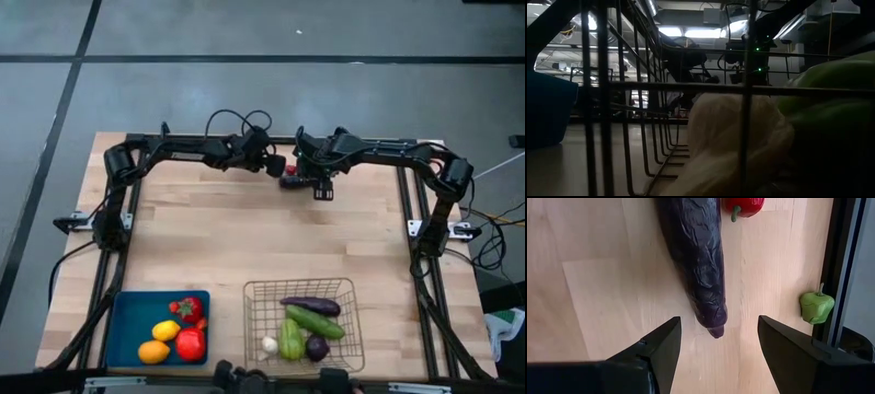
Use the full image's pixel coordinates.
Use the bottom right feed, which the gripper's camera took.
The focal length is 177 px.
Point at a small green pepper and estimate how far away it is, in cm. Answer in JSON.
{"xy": [817, 305], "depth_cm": 17.5}
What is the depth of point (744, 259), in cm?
16.2
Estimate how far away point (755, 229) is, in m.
0.156
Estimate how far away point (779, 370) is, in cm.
8.1
